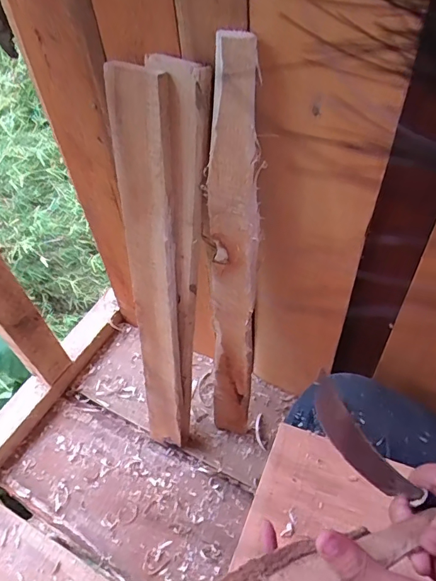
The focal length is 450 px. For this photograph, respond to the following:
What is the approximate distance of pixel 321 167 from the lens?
0.387 meters

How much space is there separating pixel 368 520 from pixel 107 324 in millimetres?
521

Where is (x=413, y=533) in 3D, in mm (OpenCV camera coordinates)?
(122, 152, 280)

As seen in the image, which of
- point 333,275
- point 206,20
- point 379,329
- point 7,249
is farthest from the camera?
point 7,249

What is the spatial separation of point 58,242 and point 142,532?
2464mm

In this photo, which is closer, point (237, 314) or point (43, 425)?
point (237, 314)

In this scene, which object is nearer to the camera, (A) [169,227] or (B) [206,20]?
(B) [206,20]

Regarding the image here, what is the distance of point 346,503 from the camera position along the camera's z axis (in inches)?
15.79

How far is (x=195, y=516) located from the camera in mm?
609

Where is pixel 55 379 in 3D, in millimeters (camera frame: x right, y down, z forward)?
(-255, 140, 704)

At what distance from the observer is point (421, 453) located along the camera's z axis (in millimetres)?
450

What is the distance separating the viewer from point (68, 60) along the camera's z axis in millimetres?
438

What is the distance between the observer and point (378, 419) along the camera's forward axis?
1.530 ft

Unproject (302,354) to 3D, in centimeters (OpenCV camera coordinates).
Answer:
(11.6, 8.8, 61.4)

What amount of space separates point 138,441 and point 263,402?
7.96 inches

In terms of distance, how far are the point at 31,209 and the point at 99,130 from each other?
7.770 ft

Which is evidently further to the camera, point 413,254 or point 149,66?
point 413,254

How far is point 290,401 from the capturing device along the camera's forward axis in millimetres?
704

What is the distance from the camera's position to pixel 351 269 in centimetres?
47.4

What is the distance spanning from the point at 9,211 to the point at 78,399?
6.933 feet

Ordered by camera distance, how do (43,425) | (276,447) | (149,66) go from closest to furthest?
(149,66)
(276,447)
(43,425)

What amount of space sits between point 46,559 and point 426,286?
0.574 m

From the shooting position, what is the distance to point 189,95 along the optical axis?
368mm
